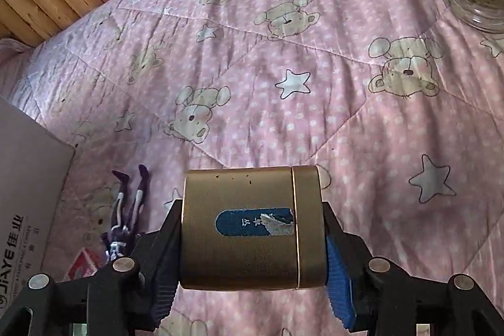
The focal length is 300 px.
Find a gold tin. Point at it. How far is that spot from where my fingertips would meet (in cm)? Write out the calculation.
Where the fingertips would meet: at (253, 212), depth: about 12.9 cm
Gold tin: at (252, 227), depth: about 9.8 cm
Forward = object depth - fingertip depth = 9.8 - 12.9 = -3.1 cm
Right of the fingertips: about -0.1 cm
Down from the fingertips: about -0.3 cm
Total distance = sqrt(forward^2 + right^2 + down^2) = sqrt((-3.1)^2 + (-0.1)^2 + (-0.3)^2) = 3.1 cm
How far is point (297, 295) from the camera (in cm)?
14.7
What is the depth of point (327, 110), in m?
0.20
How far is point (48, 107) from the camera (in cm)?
41.5
